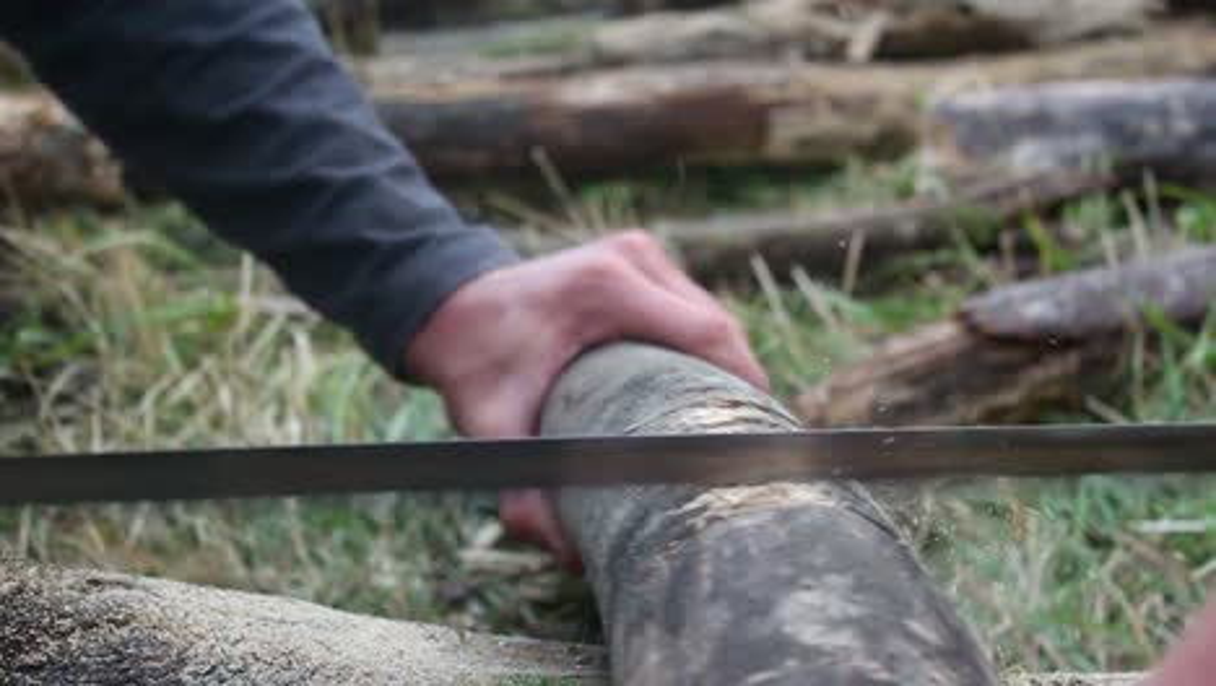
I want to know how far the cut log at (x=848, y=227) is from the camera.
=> 171.6 centimeters
